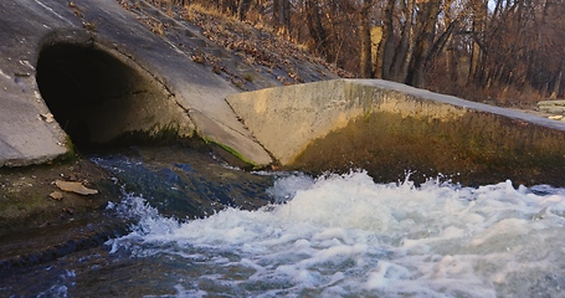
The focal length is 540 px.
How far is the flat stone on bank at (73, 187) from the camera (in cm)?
486.3
